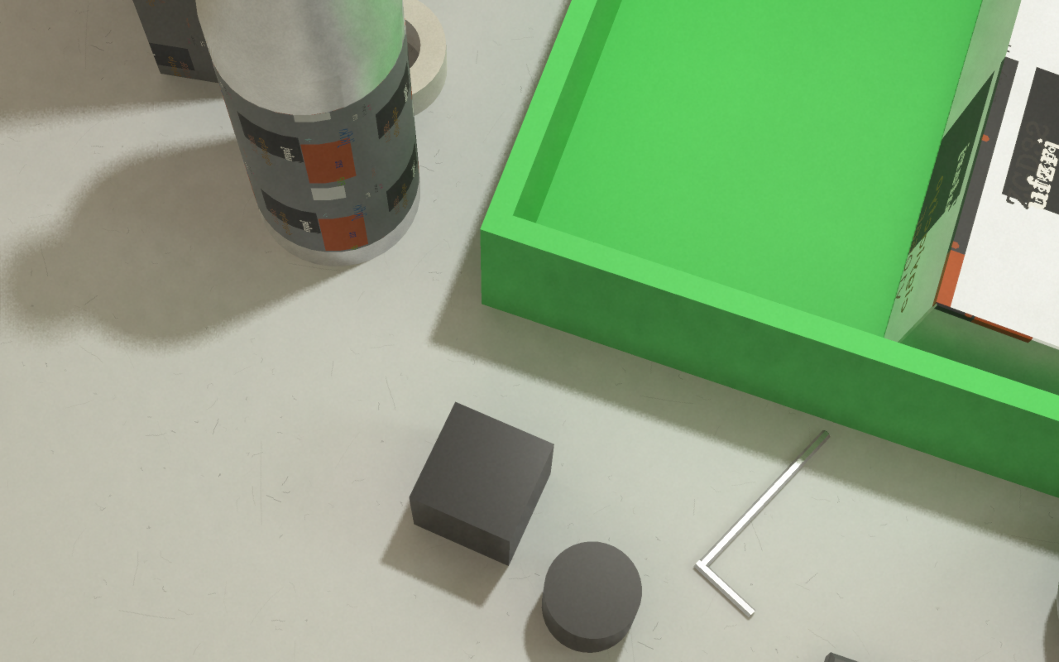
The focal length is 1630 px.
(1) depth from camera for the cylinder at (591, 597)
Solution: From the lens, the cylinder at (591, 597) is about 0.603 m away.
(2) Compute the depth of the block at (481, 483) in camera coordinates.
Solution: Judging by eye, the block at (481, 483) is 0.607 m from the camera.
(3) Tell me the distance between the camera and point (230, 10).
Solution: The distance between the lens and point (230, 10) is 0.527 m.
(4) Relative to the camera, is point (850, 153) farther off than point (819, 320)? (Y/N)
Solution: Y.
(5) Could you estimate how far point (526, 524) is from the camera?
Solution: The photo places point (526, 524) at a depth of 0.638 m.
(6) what is distance between the block at (481, 483) and the cylinder at (591, 597)
Solution: Measured point to point, the block at (481, 483) and the cylinder at (591, 597) are 0.058 m apart.
(7) Please tell me the depth of point (997, 120) as seen from the camera.
Solution: Measured from the camera, point (997, 120) is 0.620 m away.
(8) how far away is the hex key at (748, 518) from the camera in this shot
Solution: The hex key at (748, 518) appears at a camera distance of 0.643 m.
